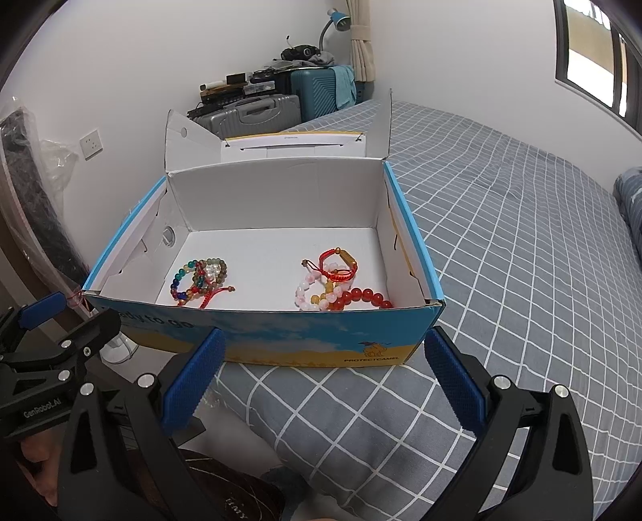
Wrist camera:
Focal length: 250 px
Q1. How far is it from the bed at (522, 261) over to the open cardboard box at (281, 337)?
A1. 41.5 centimeters

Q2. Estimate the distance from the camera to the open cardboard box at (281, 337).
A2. 18.0 centimeters

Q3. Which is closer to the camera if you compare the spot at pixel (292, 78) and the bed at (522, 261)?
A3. the bed at (522, 261)

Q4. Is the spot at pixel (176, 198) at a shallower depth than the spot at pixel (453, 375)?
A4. no

